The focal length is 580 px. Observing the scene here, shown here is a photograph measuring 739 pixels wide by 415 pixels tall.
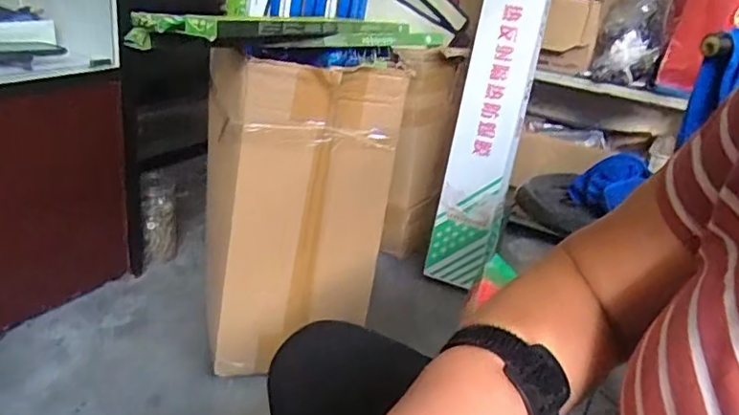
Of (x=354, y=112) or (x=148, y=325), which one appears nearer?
(x=354, y=112)

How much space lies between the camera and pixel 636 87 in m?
1.488

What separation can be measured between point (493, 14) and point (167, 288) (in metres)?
0.912

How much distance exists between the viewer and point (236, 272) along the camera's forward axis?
977 millimetres

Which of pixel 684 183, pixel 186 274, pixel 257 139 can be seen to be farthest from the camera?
pixel 186 274

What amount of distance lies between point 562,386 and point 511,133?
107.4 centimetres

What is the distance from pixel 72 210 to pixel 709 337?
1.339m

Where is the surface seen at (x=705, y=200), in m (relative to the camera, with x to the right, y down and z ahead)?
(0.174, -0.004, 0.303)

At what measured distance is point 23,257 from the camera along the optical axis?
1.308 metres

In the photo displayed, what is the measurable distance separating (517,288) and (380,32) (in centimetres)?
77.4

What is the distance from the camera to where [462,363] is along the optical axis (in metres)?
0.302

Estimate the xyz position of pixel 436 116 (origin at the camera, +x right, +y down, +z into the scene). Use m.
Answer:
(0.160, -0.220, 1.404)

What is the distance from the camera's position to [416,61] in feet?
4.251

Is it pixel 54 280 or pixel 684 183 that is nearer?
pixel 684 183

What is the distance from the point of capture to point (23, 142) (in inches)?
43.26

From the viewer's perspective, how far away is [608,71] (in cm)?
144.4

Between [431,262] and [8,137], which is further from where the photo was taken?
[431,262]

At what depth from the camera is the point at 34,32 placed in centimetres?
110.8

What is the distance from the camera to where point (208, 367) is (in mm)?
1069

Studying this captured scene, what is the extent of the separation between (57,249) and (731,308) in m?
1.414

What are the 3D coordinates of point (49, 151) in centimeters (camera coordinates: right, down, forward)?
(-62.9, -11.0, 114.7)

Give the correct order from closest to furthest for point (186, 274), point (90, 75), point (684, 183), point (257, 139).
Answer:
point (684, 183) → point (257, 139) → point (90, 75) → point (186, 274)

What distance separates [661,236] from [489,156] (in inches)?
40.70
